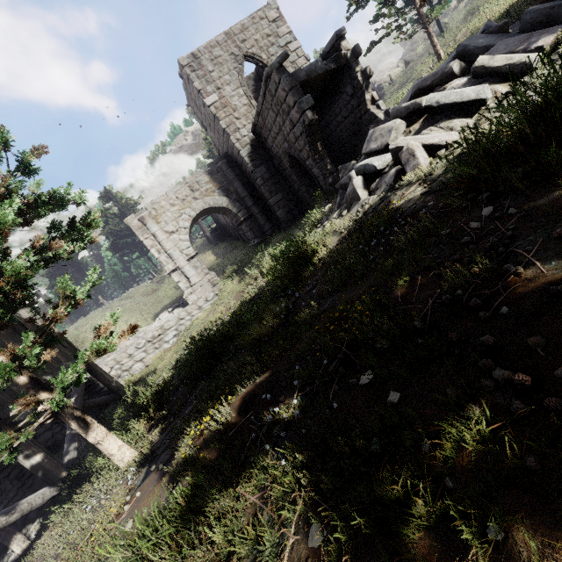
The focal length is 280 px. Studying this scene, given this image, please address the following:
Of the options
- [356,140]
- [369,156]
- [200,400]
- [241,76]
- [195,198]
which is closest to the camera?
[200,400]

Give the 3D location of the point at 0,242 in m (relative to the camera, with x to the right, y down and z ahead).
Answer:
(-4.07, -0.55, 4.08)

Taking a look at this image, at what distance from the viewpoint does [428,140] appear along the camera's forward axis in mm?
5230

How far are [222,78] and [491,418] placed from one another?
1741 cm

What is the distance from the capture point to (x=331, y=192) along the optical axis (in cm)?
1167

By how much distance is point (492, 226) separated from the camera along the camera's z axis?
246 centimetres

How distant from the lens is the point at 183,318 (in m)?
16.1

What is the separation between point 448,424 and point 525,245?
1594 mm

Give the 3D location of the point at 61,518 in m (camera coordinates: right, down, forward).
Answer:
(-5.44, 5.87, 6.95)

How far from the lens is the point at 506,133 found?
10.7 ft

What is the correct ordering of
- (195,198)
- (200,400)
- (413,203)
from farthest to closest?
(195,198) > (200,400) > (413,203)

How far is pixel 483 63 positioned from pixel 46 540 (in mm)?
14399

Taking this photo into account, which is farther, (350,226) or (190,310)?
(190,310)

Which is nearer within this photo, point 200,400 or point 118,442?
point 200,400

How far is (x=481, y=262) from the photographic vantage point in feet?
7.05

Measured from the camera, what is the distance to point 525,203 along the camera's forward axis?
2.51 meters

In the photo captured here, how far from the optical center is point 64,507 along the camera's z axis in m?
6.99

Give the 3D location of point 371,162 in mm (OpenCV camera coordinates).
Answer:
(2137, -2804, 6672)

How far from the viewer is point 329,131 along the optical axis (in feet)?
48.3

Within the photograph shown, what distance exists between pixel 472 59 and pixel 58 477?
14.4m

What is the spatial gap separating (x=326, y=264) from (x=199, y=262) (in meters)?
13.3

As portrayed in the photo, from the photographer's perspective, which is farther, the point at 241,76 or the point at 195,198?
the point at 195,198

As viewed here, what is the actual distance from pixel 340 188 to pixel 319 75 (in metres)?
4.45
